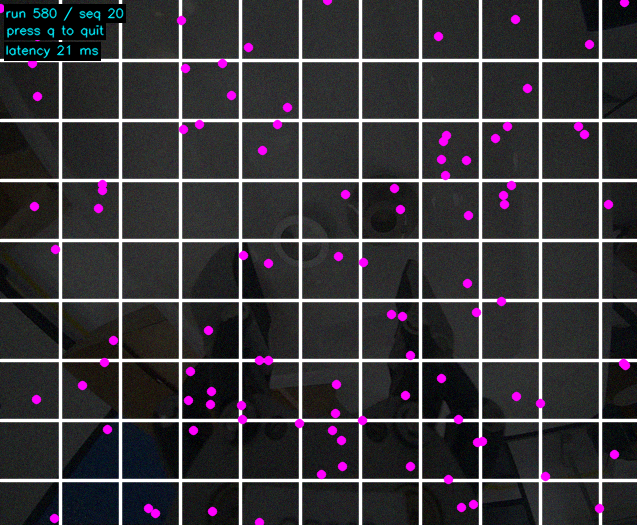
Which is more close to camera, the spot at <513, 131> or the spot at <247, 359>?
the spot at <247, 359>

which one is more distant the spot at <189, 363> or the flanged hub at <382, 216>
the spot at <189, 363>

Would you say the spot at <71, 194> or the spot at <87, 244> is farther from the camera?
the spot at <87, 244>

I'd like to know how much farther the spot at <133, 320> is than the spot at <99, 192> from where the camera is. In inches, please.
around 6.6 inches

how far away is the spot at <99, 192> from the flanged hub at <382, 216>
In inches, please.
around 6.9 inches

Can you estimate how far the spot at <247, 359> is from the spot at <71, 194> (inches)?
around 5.3 inches

